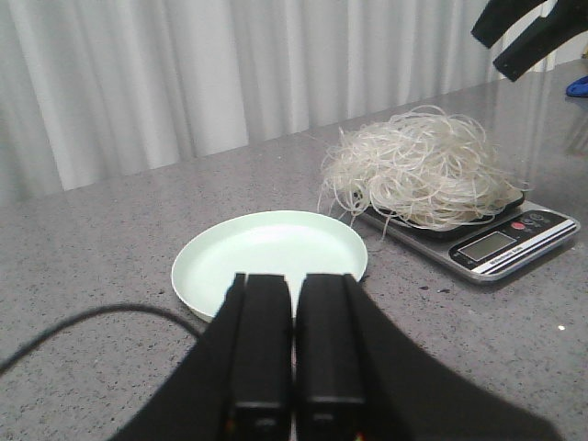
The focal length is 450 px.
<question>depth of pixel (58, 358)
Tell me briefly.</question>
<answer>Estimated at 36.7 centimeters.</answer>
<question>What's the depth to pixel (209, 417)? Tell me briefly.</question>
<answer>The camera is 6.5 centimeters from pixel (209, 417).</answer>
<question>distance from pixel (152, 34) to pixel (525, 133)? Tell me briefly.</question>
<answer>They're about 60.2 centimeters apart.</answer>
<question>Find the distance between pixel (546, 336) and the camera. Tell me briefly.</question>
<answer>It's roughly 33.8 centimeters from the lens.</answer>
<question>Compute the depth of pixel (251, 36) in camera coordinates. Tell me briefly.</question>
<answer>The depth is 78.3 centimeters.</answer>
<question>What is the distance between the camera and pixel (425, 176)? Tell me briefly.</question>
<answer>It's roughly 43.8 centimeters from the lens.</answer>
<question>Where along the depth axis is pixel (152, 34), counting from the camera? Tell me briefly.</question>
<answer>That's 68.4 centimeters.</answer>
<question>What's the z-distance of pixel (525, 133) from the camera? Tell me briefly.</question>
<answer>Roughly 72.6 centimeters from the viewpoint.</answer>
